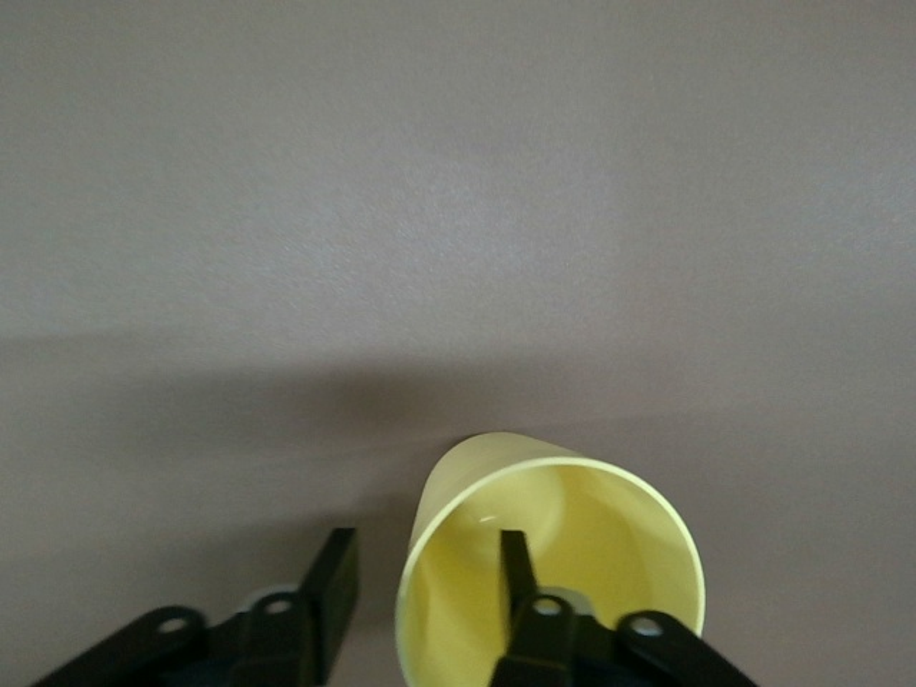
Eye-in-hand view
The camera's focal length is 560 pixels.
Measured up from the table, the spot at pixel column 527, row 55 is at 0.00 meters.
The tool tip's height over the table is 0.05 meters.
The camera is 0.21 meters above the table.
